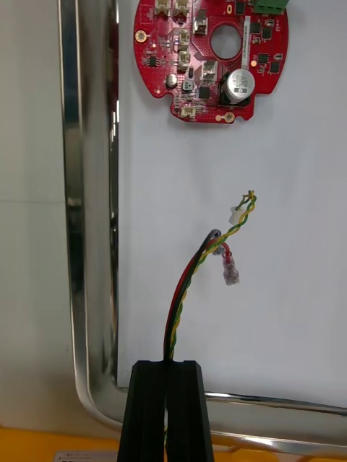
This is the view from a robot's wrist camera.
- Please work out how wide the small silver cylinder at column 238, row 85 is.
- Roughly 1.7 centimeters
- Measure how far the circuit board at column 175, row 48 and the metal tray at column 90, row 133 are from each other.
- Roughly 7.0 centimeters
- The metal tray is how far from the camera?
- Roughly 17.0 centimeters
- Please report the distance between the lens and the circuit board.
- Roughly 16.4 centimeters
